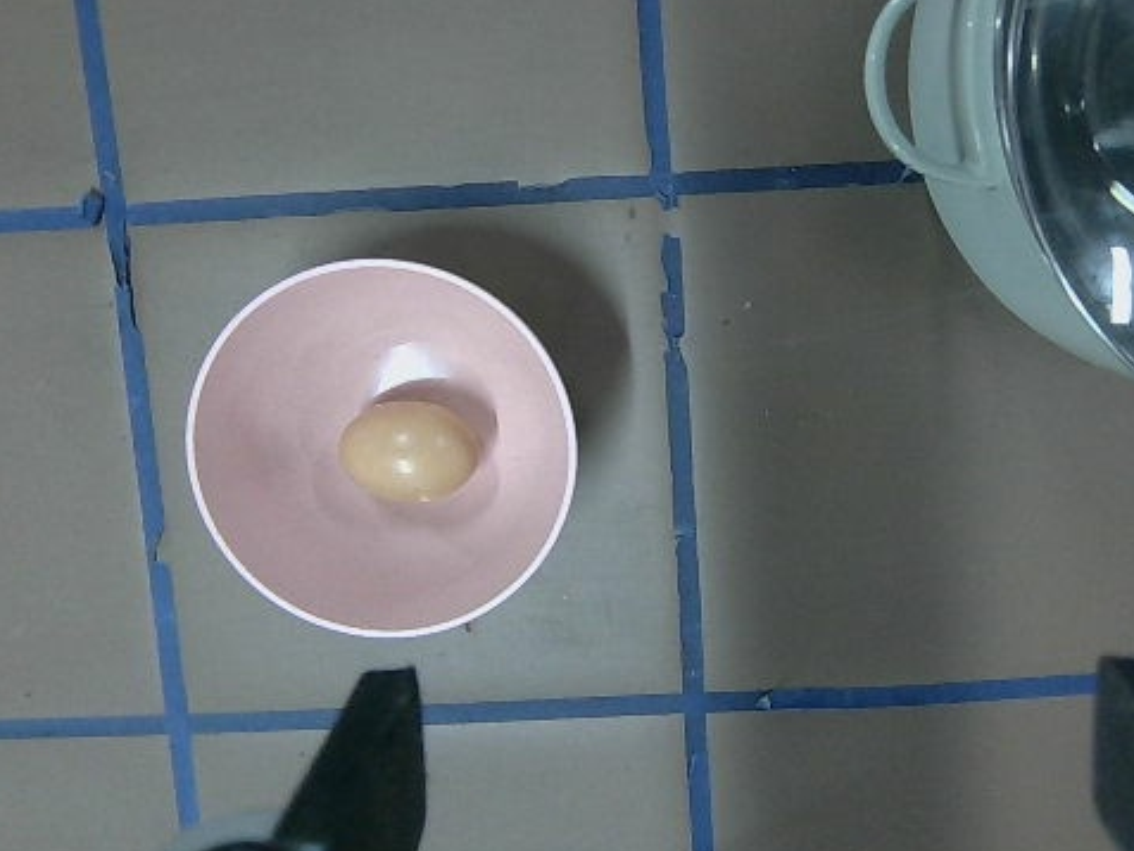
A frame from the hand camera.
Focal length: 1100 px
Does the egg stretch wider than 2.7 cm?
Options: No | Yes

Yes

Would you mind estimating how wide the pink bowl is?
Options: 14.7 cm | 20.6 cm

14.7 cm

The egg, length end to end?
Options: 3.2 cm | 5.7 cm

5.7 cm

